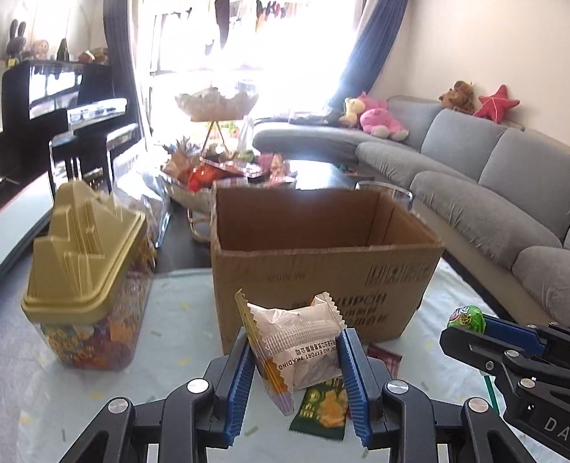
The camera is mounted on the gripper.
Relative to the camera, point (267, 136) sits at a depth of 1.874 metres.
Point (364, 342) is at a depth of 0.313 metres.
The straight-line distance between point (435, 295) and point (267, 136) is 1.696 metres.
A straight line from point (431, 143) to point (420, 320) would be 1.966 metres long.
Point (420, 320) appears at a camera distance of 0.361 metres.
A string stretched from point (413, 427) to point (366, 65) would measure 3.089 metres.
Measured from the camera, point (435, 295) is 0.418 metres away.
